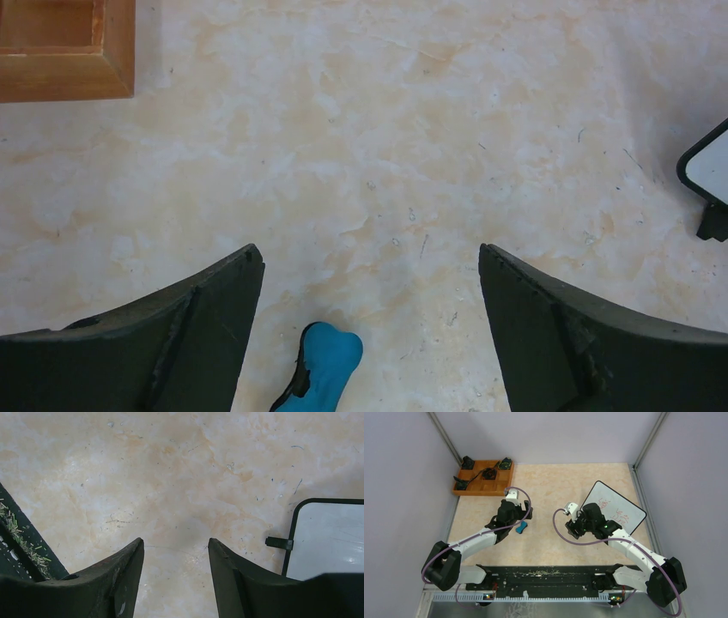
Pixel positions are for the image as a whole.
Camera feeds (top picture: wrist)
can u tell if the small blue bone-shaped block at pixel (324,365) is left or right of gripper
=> Left
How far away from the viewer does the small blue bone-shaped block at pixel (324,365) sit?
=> Roughly 221 mm
